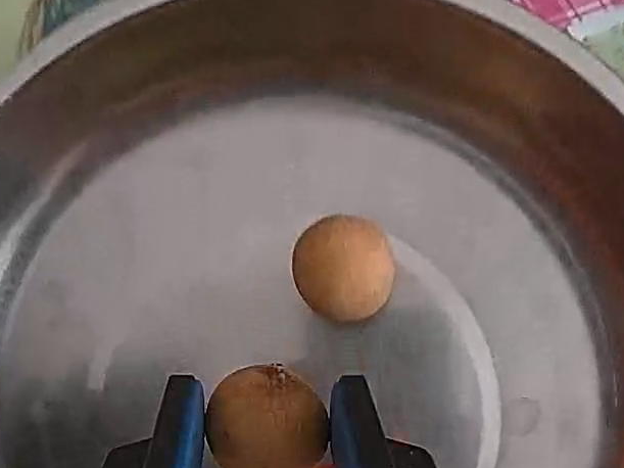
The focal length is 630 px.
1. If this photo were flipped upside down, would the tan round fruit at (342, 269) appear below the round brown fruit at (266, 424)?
Yes.
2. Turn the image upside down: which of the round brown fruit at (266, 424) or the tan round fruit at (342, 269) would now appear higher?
The round brown fruit.
